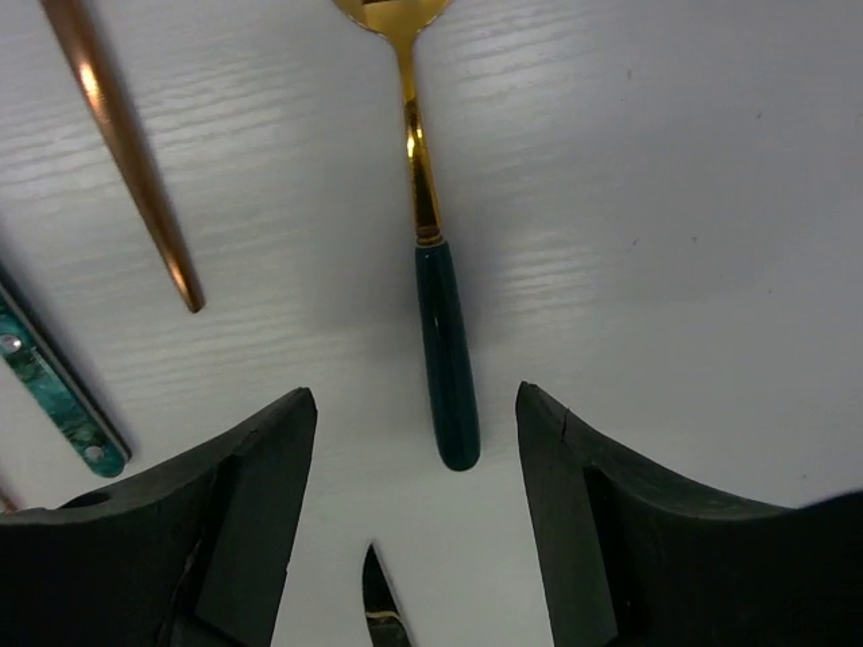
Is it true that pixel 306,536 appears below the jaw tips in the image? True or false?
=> true
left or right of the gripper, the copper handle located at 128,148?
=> left
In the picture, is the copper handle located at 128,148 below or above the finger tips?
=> above
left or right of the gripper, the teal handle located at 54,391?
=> left
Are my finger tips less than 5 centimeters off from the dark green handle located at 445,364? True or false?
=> true
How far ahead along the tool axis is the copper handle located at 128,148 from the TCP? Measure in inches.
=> 2 inches
